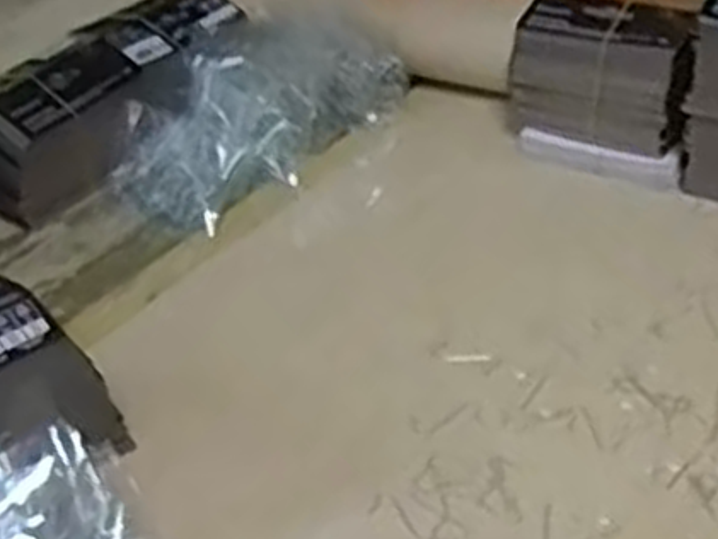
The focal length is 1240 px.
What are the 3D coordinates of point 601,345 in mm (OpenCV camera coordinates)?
(120, 38, 626)

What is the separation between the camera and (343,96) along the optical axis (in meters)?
0.795

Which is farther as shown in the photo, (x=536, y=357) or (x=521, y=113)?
(x=521, y=113)

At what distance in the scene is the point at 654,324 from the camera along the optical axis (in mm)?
638

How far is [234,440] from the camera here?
57.7 centimetres

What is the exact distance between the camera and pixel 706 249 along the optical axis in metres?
0.686

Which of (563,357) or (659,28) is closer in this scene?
(563,357)

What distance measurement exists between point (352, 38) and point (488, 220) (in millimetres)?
175

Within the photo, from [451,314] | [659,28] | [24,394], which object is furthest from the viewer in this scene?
[659,28]

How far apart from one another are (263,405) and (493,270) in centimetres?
16.2

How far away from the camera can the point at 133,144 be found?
2.476ft

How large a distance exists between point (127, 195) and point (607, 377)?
0.317 m

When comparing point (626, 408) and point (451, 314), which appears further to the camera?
point (451, 314)

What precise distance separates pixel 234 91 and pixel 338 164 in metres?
0.080

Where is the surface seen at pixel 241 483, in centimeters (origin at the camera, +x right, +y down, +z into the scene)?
(-5.3, 9.6, 55.6)

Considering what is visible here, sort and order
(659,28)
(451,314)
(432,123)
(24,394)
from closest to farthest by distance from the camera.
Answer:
(24,394)
(451,314)
(659,28)
(432,123)

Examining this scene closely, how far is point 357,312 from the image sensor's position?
655 mm

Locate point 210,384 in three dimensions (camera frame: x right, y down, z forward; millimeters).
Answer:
(-73, 57, 610)

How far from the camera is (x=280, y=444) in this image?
1.879 feet

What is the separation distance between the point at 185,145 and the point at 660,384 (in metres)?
0.319

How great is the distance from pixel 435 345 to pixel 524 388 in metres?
0.054

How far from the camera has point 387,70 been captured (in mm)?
825

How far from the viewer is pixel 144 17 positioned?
0.817 m
